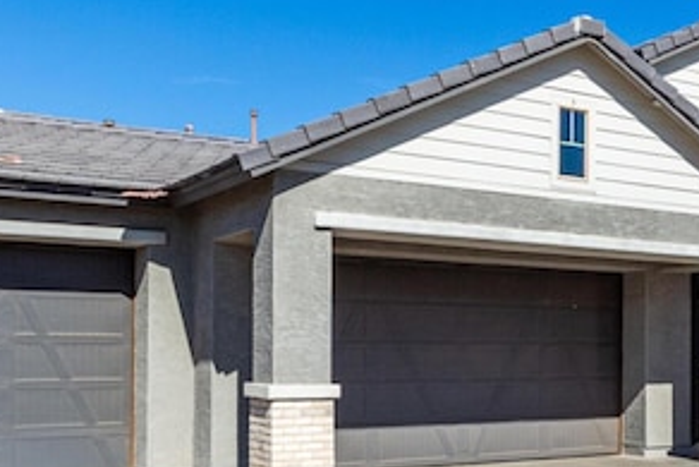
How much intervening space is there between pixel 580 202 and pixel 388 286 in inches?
110

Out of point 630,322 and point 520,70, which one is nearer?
point 520,70

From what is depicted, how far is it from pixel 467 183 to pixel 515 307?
337cm

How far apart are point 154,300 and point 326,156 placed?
3.01m

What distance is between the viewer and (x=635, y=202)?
12.3 meters

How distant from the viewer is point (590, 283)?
14.5 metres

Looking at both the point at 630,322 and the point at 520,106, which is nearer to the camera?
the point at 520,106

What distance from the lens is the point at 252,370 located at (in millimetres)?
10788

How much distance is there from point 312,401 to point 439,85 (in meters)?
3.66

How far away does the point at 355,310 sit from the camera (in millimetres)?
12889

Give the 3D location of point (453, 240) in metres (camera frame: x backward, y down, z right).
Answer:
(-11.17, 0.08, 1.19)

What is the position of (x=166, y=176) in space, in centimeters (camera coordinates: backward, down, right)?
(-1243, -70, -223)

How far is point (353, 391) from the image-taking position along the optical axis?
12838 mm

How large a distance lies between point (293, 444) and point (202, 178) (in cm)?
303

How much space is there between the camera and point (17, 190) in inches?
440

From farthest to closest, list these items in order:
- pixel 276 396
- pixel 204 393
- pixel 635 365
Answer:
1. pixel 635 365
2. pixel 204 393
3. pixel 276 396

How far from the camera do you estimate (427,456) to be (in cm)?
1330

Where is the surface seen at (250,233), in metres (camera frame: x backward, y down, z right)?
(-10.80, 0.00, -1.05)

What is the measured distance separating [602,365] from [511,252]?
3254mm

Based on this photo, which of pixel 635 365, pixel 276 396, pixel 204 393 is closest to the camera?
pixel 276 396

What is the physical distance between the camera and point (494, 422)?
13748mm

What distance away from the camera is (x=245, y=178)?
10.2m
